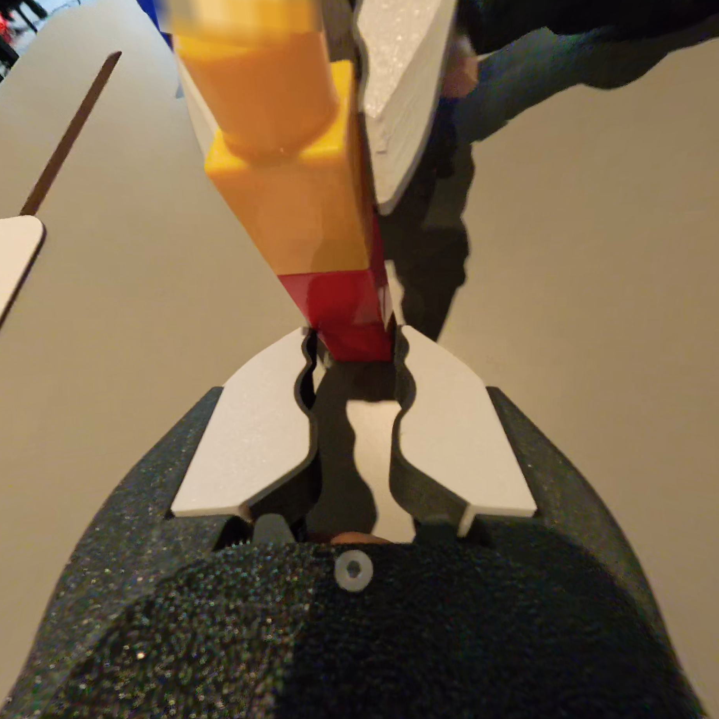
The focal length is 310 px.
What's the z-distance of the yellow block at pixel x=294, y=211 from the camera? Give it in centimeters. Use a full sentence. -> From the lens, the yellow block at pixel x=294, y=211 is about 7.4 centimeters away.
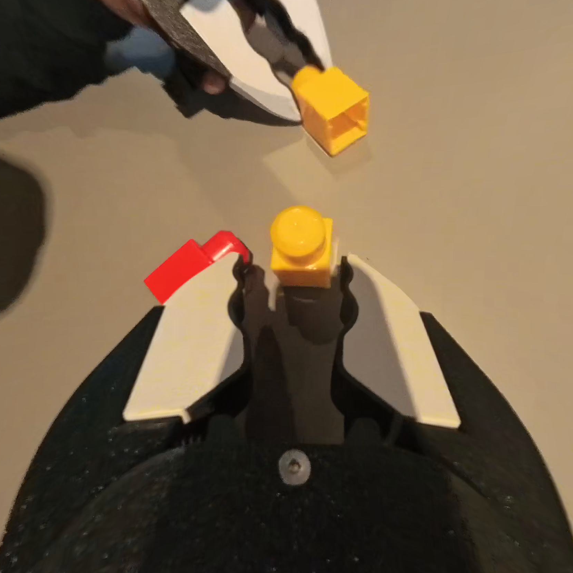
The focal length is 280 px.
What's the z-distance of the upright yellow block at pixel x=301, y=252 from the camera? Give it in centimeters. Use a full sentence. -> From the lens, the upright yellow block at pixel x=301, y=252 is about 12.9 centimeters away.
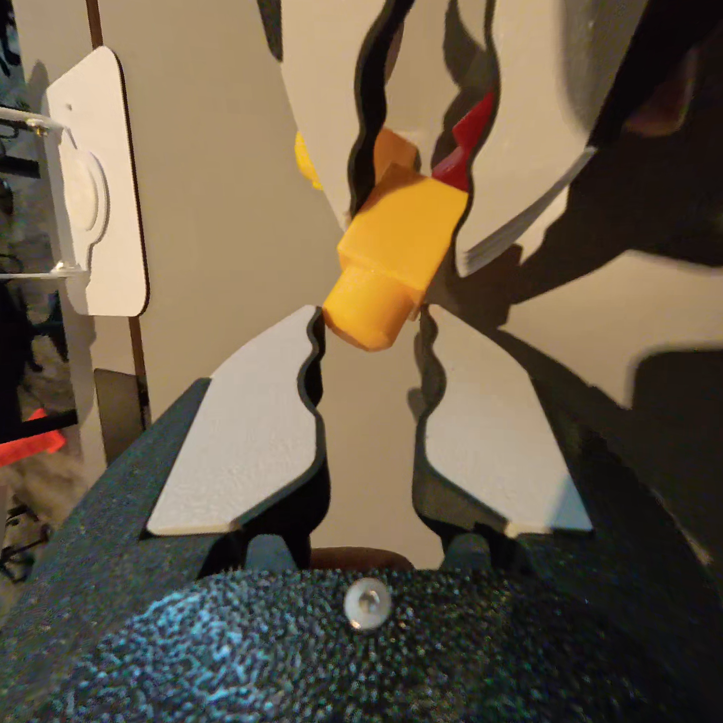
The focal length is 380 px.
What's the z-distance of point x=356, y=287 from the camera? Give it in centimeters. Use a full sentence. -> From the lens, point x=356, y=287 is about 11.8 centimeters away.
